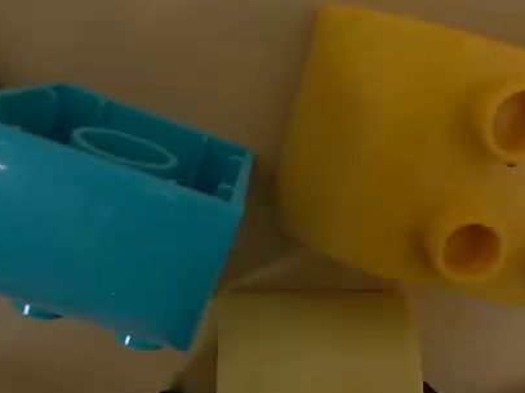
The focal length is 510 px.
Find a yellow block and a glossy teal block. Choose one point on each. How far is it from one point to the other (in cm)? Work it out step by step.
Yellow block: at (470, 162), depth ≈ 6.3 cm
Glossy teal block: at (69, 201), depth ≈ 4.7 cm
Gap across the image ≈ 4.4 cm
Depth gap = 6.3 - 4.7 = 1.6 cm
Total distance = sqrt(gap across the image^2 + depth gap^2) = sqrt(4.4^2 + 1.6^2) = 4.7 cm
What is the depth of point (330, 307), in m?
0.083
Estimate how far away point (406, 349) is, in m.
0.077
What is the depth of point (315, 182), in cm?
7.1
